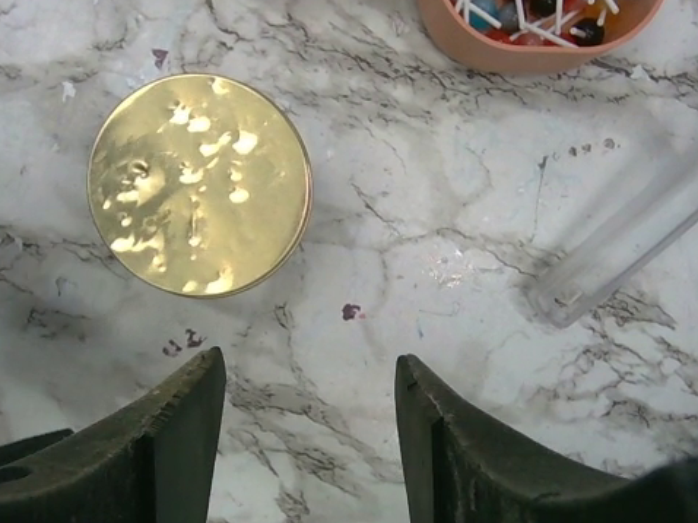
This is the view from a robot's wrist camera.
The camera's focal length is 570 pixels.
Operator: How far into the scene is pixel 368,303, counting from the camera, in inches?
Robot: Around 11.4 in.
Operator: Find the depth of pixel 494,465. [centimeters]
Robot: Around 7.8 cm.
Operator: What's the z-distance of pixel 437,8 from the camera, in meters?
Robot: Around 0.252 m.
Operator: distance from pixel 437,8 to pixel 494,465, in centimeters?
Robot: Around 22.2 cm.
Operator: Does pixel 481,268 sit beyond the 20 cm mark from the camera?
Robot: Yes.
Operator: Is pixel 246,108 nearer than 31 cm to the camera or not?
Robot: Yes.
